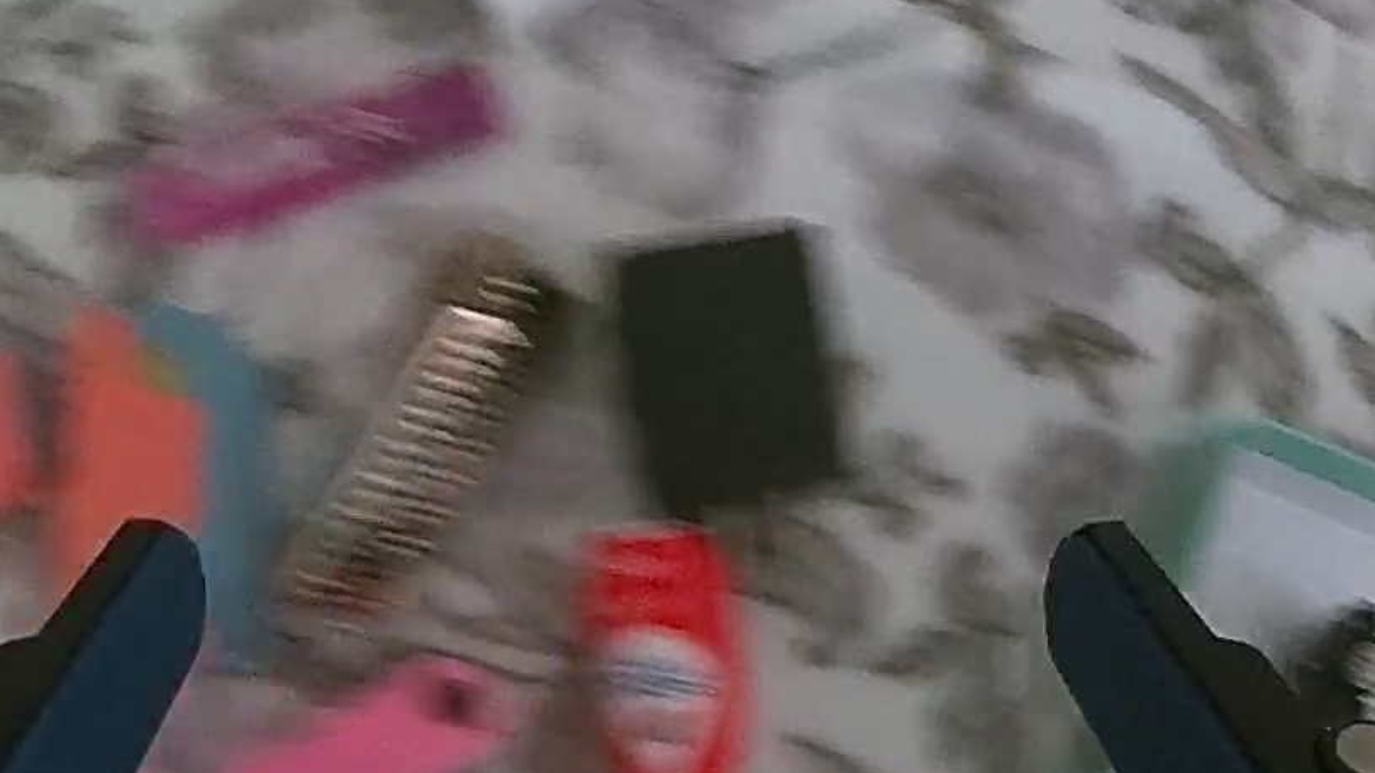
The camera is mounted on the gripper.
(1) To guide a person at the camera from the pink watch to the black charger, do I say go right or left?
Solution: Right
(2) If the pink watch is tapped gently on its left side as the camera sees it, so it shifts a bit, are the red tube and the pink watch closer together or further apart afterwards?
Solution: Closer together
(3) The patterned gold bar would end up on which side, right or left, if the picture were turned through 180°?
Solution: Right
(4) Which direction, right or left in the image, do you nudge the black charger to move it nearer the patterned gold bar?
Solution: Left
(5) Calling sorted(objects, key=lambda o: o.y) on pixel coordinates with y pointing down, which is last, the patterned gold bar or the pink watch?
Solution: The pink watch
